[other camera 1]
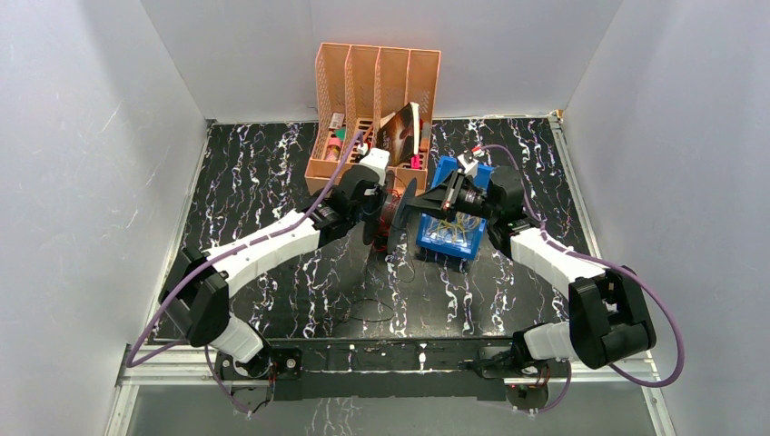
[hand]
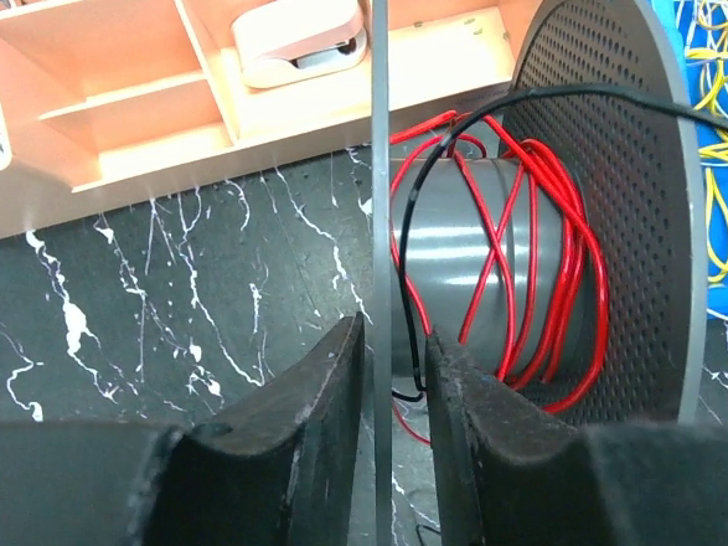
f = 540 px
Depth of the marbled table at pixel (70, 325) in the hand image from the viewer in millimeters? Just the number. 304
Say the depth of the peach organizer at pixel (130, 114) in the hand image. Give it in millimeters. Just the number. 265
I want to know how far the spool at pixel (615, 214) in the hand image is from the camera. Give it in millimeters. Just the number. 141
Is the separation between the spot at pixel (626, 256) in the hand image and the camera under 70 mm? nope
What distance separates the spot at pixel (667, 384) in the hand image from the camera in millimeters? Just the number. 115
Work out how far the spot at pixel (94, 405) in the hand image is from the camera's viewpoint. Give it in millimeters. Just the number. 300
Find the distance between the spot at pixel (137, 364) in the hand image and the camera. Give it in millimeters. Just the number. 301
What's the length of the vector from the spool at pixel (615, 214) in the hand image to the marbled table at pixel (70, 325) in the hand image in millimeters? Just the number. 285
